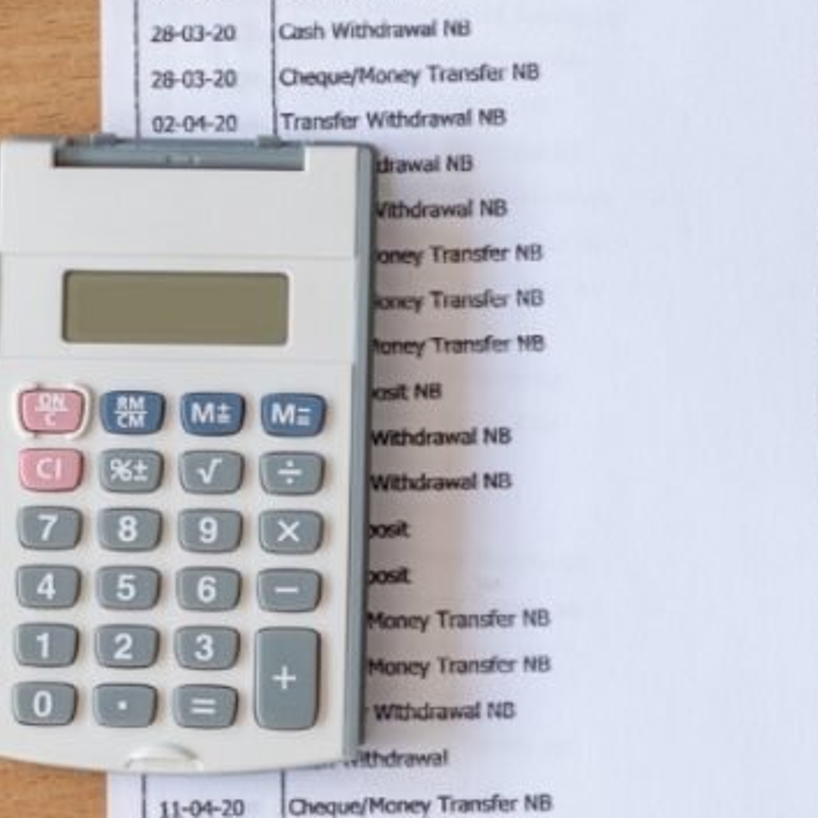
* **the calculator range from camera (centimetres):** 39.0
